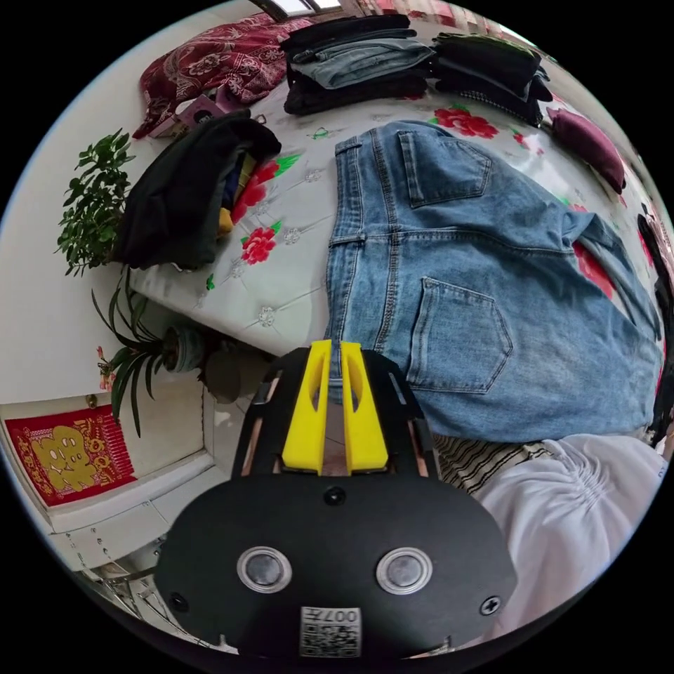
- the spot at (510, 385) vs the spot at (208, 453), which is further away
Answer in JSON.
- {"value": "spot at (208, 453)"}
- Pick the farther one: the spot at (279, 212) or the spot at (434, 239). Answer in JSON.
- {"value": "spot at (279, 212)"}
- Determine whether the blue jeans at (477, 296) is positioned farther from the camera than the spot at (401, 484). Answer in JSON.
- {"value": true}
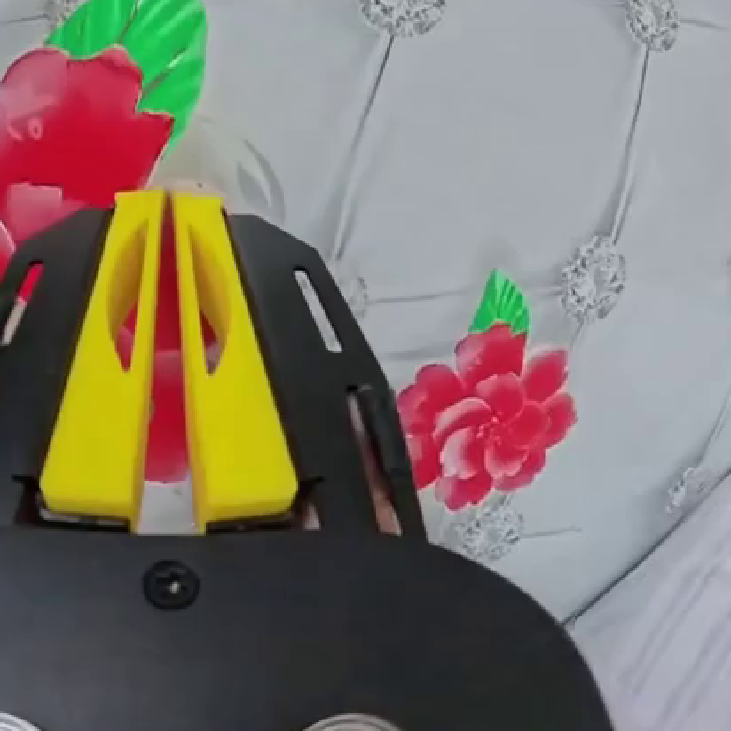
- the spot at (0, 125) vs the spot at (605, 94), which is further away
Answer in JSON.
- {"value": "spot at (605, 94)"}
- Pick the farther one: the spot at (68, 190) or the spot at (604, 236). Answer in JSON.
- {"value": "spot at (604, 236)"}
- Determine whether the spot at (135, 47) is positioned farther from the camera than the spot at (504, 86). Answer in JSON.
- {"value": false}
